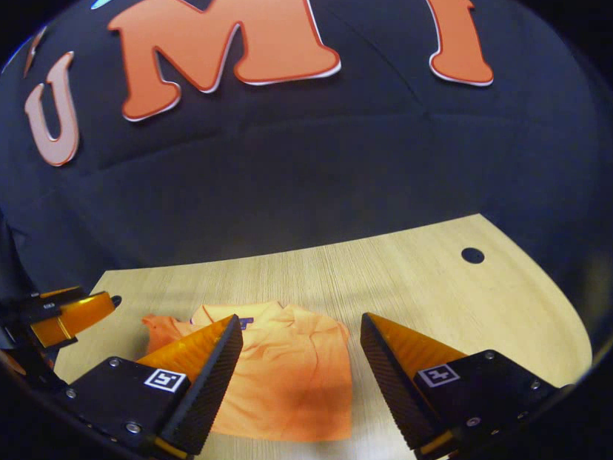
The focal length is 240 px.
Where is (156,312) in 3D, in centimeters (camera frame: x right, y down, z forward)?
(-29.7, 19.4, 38.1)

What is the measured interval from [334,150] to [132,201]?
1.337ft

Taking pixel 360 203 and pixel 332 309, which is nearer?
pixel 332 309

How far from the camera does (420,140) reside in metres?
0.352

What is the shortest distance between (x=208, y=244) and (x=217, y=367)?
0.432m

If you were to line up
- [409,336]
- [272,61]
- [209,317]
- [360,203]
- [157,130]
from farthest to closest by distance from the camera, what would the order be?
[360,203], [209,317], [157,130], [272,61], [409,336]

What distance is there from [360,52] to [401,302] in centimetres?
43.9

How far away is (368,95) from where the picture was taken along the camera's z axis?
0.965 feet

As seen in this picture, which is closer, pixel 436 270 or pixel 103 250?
pixel 436 270

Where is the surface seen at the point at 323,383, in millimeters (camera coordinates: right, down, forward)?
(24, 221, 242)

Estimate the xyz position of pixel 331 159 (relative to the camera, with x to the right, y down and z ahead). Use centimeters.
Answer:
(4.2, -13.0, 37.2)

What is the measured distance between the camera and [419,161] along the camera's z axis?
0.384 meters

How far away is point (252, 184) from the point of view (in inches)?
15.47

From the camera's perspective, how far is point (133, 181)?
354 millimetres

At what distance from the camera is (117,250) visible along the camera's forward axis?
1.579 ft

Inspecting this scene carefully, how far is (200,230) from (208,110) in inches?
10.62

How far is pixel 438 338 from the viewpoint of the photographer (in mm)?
270

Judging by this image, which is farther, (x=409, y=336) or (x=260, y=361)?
(x=260, y=361)

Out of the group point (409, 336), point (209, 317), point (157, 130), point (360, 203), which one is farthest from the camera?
point (360, 203)

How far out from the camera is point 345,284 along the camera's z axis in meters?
0.410

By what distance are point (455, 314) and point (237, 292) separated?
1.271 ft

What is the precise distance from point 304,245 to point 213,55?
0.443 metres

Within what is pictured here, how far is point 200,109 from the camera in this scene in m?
0.285
